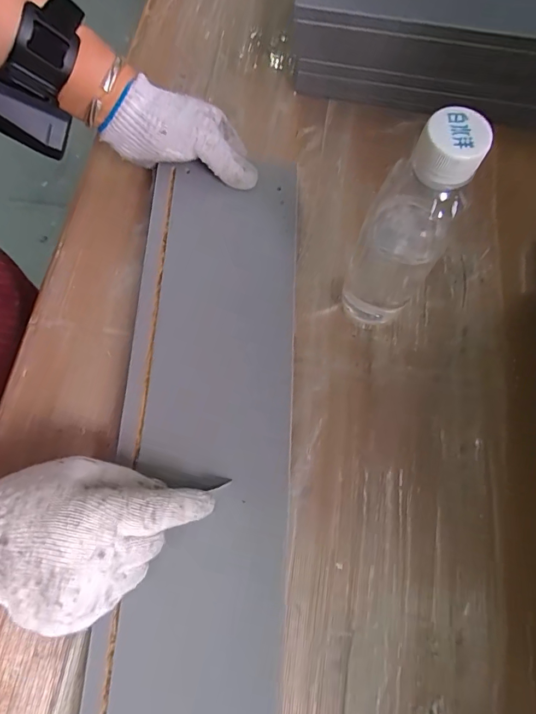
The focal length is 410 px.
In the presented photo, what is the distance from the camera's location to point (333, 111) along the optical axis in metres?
0.42

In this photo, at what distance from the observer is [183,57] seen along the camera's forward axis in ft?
1.46

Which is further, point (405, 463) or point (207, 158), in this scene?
point (207, 158)

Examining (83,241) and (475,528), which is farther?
(83,241)

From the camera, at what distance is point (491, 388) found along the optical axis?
33.6cm

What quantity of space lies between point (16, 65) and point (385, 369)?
35.5 centimetres

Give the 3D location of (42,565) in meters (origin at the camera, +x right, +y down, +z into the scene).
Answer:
(-0.121, 0.112, 0.226)

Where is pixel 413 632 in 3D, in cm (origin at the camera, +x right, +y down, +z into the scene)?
(10.2, 19.3, 28.1)

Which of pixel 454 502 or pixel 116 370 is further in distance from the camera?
pixel 116 370

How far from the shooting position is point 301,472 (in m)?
0.32

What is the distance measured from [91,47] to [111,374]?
246 mm

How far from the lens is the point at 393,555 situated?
11.72 inches

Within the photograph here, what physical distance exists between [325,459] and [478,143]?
0.23 m

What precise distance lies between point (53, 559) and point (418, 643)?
24.4cm

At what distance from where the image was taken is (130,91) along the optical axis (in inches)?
12.51

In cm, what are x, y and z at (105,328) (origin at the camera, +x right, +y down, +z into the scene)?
(-14.1, -2.5, 36.1)

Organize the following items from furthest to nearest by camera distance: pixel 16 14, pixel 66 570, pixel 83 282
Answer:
pixel 83 282 → pixel 16 14 → pixel 66 570

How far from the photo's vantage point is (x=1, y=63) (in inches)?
11.54

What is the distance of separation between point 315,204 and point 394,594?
33.6 centimetres

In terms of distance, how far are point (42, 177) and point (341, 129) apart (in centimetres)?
118.7

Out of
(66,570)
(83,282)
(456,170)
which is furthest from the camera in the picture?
(83,282)

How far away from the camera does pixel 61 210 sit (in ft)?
4.32

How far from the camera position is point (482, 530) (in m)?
0.30
